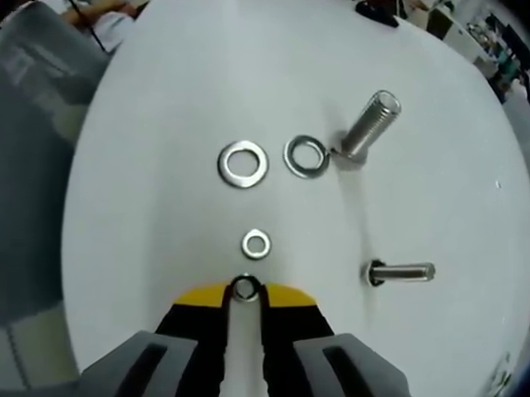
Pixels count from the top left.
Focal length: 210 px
The small washer near (x=255, y=233) or the silver washer near (x=235, y=180): which is more compact in the real world?

the small washer

In the wrist camera's frame, what's the left/right, up/down and forward/back translation from the small washer near (x=255, y=233) to the silver washer near (x=235, y=180)?

13 mm to the left; 34 mm up; 11 mm forward

